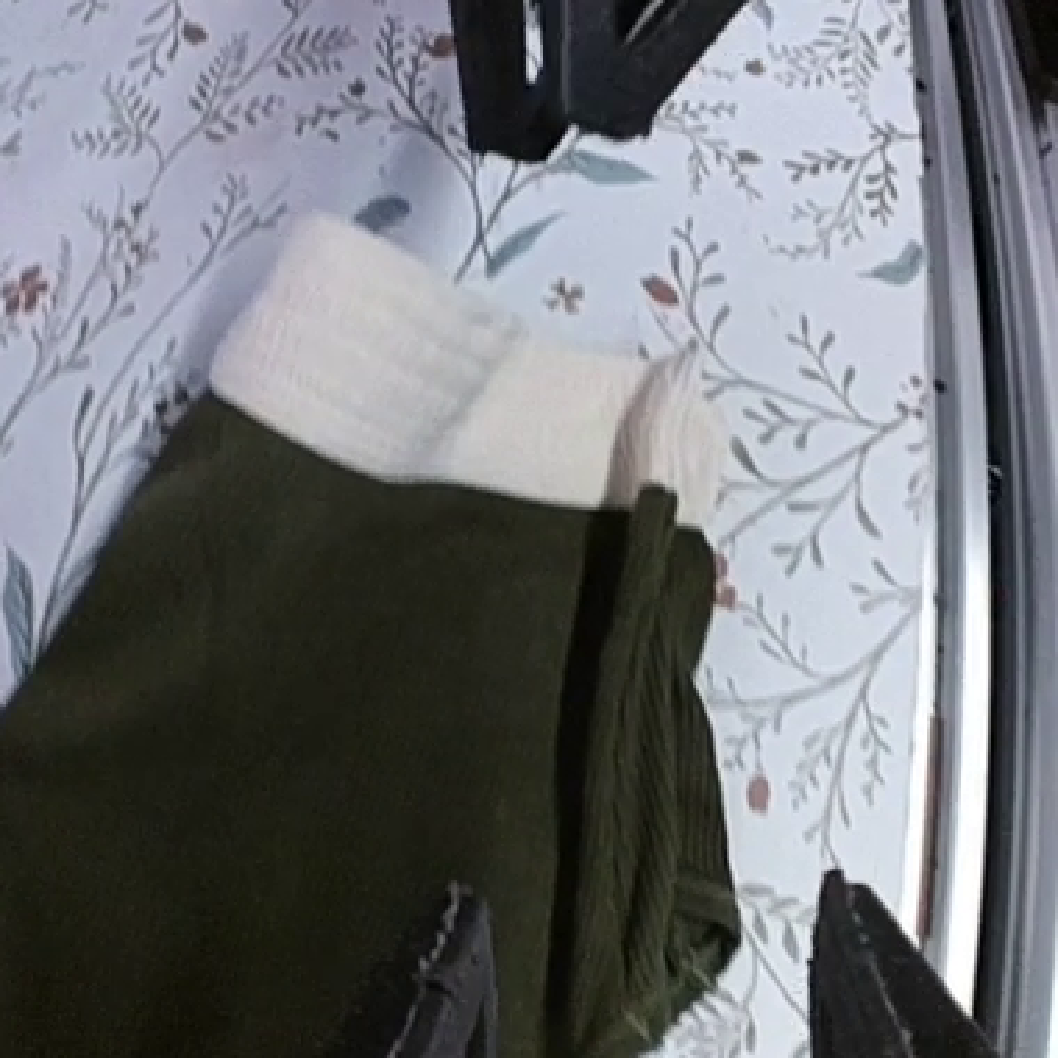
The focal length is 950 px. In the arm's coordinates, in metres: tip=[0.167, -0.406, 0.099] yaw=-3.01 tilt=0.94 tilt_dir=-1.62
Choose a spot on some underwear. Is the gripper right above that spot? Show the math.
Underwear: at (299, 739)
Going straight down, the gripper lands at: (547, 910)
Offset right in the picture ~ -0.049 m
Offset up in the picture ~ 0.031 m
Picture right, in the arm's axes = (cos(yaw), sin(yaw)) = (cos(-3.01), sin(-3.01)) = (-0.991, -0.131)
Picture up, in the arm's axes = (-sin(yaw), cos(yaw)) = (0.131, -0.991)
Move = offset right * picture right + offset up * picture up = -0.049 * (-0.991, -0.131) + 0.031 * (0.131, -0.991) = (0.053, -0.024) m
Goal = tip + move = (0.167, -0.406) + (0.053, -0.024) = (0.220, -0.430) m
Length of the move = sqrt(0.053**2 + (-0.024)**2) = 0.058 m
Lined up (within 0.02 m)? 0.058 >= 0.02, so no
